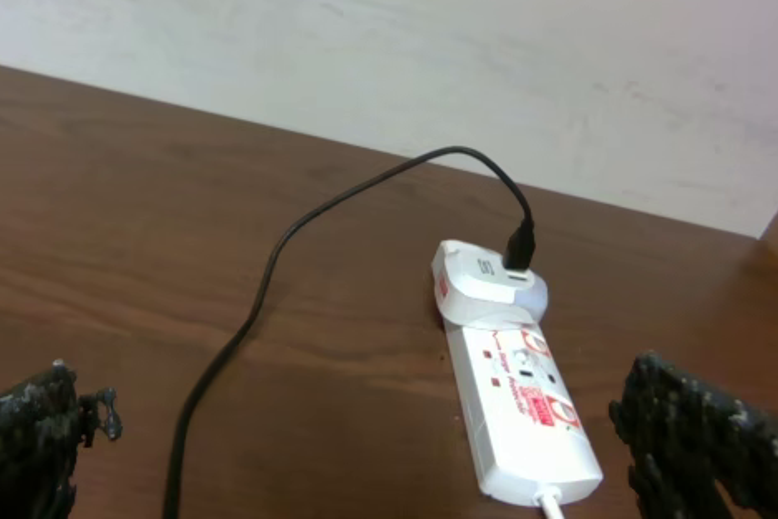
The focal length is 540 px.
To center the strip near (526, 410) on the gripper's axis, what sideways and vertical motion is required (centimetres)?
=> Move the gripper 10.4 cm to the right and 15.1 cm down.
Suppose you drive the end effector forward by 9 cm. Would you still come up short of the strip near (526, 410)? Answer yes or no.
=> Yes
